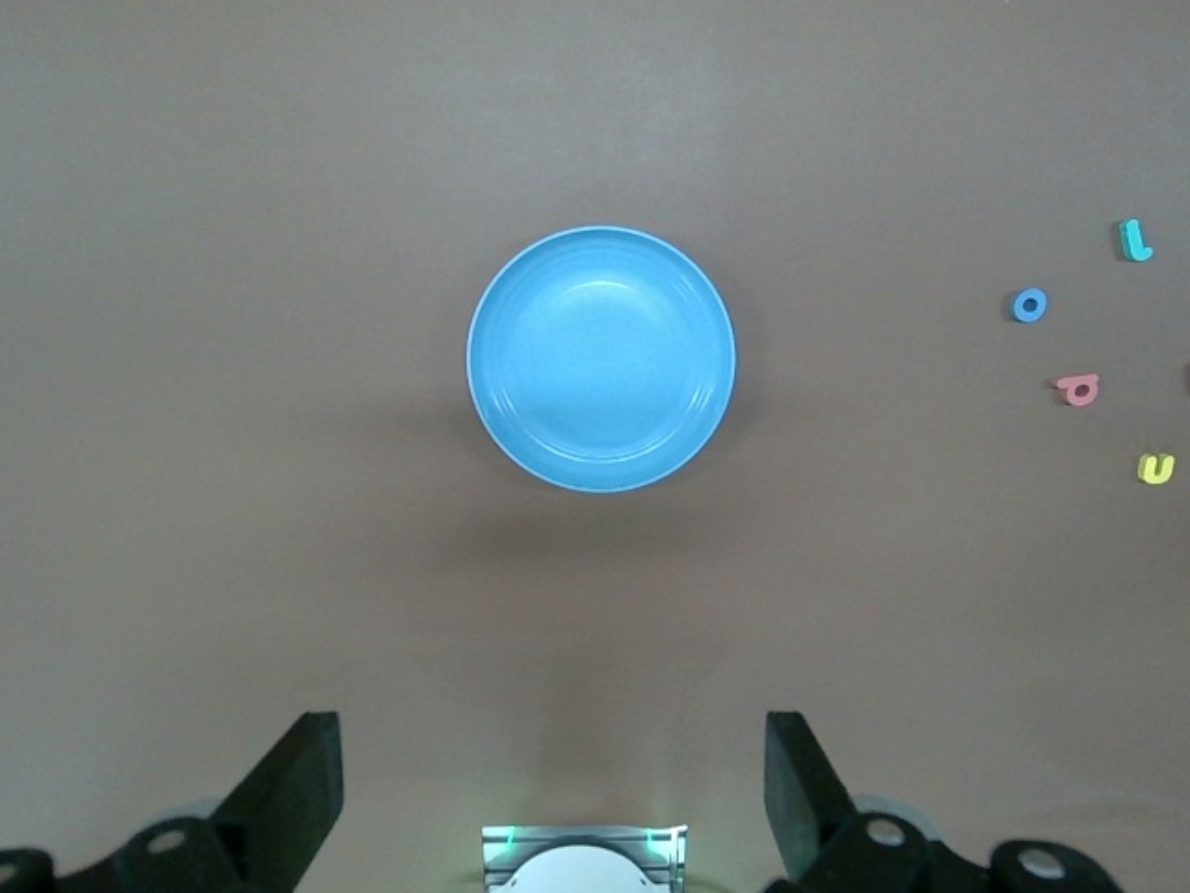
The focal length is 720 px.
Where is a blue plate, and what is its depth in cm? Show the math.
Pixel: (603, 359)
Edge pixels: (467, 359), (735, 359)
Size in pixels = 735 - 467 = 268 px
Actual size: about 19.6 cm
Distance = focal length * actual size / size in pixels = 720 * 19.6 / 268 = 52.7 cm
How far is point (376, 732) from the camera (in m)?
0.641
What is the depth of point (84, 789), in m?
0.651
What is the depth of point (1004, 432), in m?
0.576
